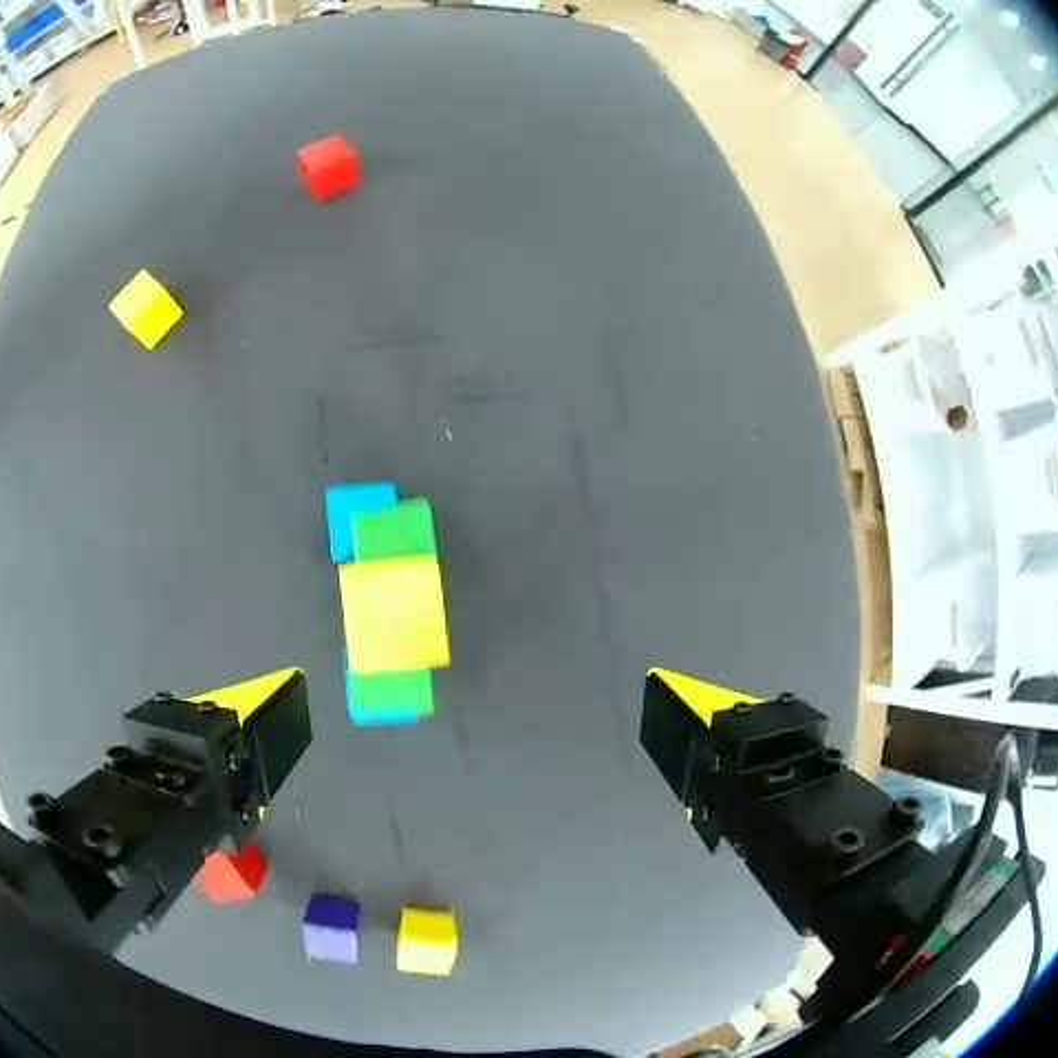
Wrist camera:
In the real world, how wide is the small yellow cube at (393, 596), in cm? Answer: 3.0 cm.
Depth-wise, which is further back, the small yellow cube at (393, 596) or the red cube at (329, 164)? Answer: The red cube.
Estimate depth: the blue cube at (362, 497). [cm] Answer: 19.3 cm.
